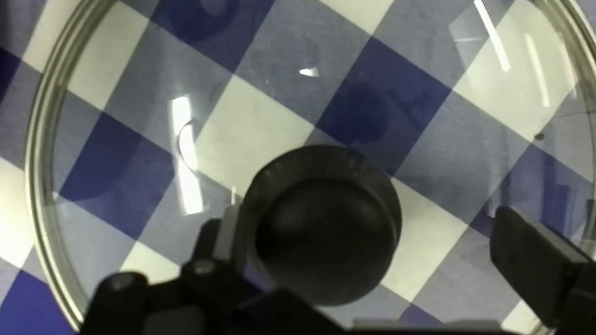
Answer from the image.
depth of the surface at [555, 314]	13 cm
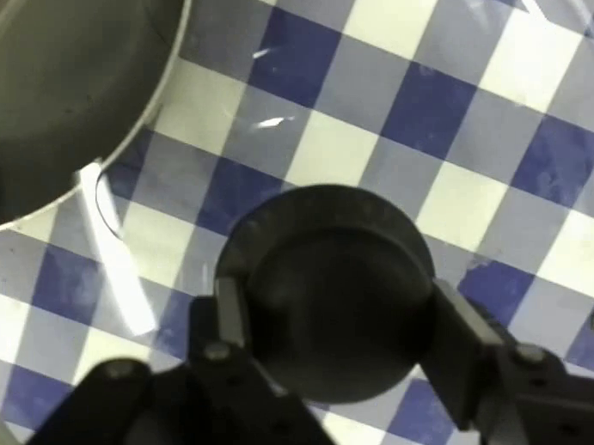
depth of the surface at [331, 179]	38 cm
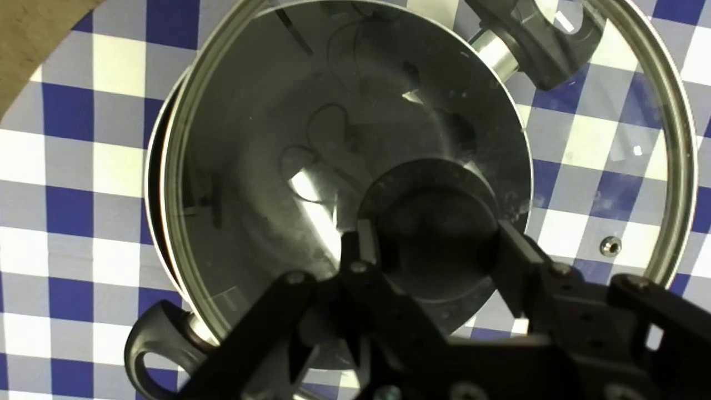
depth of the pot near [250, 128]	20 cm
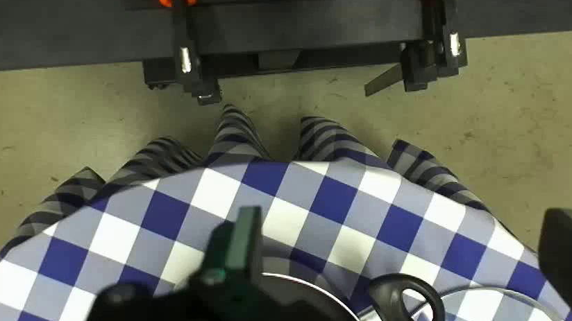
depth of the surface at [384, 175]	58 cm
